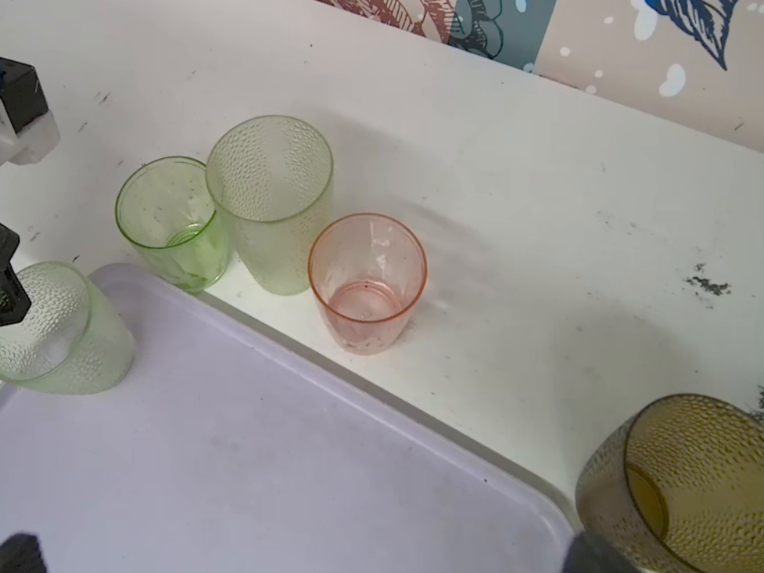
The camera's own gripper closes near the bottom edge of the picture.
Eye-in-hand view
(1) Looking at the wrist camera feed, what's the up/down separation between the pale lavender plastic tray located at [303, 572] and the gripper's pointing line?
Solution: 0.21 m down
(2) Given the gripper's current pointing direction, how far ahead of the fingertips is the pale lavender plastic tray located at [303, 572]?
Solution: About 0.14 m
